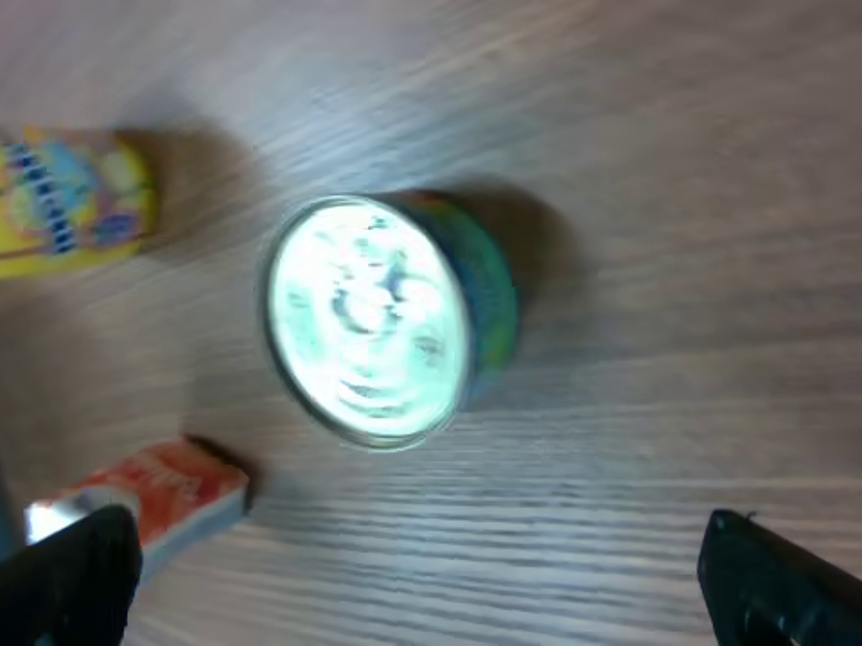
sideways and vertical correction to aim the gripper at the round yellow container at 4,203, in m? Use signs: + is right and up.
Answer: [-0.146, 0.025]
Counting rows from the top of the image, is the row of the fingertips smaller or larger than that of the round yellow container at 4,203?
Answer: larger
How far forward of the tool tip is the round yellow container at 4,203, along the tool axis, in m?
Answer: 0.127
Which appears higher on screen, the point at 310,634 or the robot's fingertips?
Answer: the robot's fingertips
